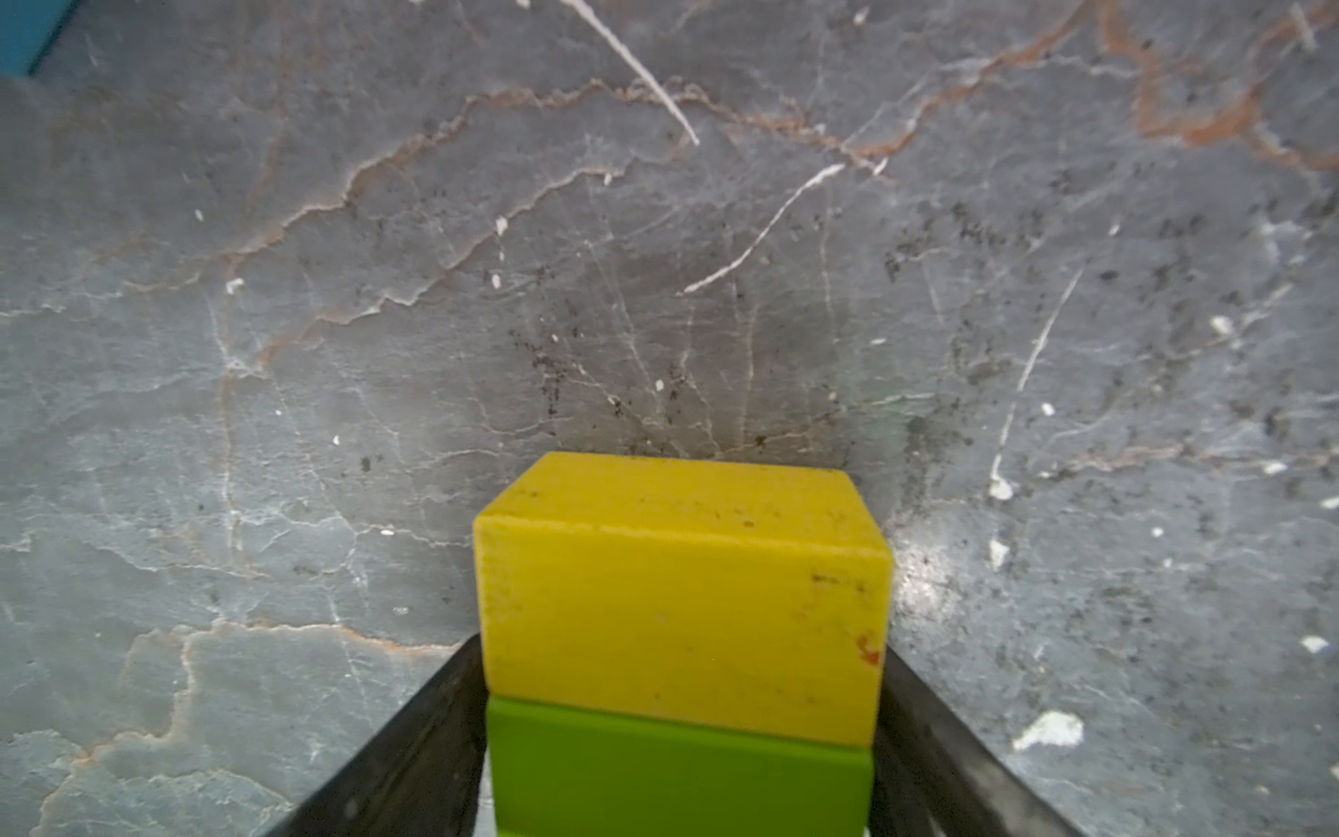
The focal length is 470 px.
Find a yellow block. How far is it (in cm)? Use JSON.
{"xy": [681, 579], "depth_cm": 6.5}
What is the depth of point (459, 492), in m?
0.101
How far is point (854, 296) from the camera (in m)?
0.082
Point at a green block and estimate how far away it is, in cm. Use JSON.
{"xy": [677, 768], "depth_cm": 7.0}
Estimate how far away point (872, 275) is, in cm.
8.1
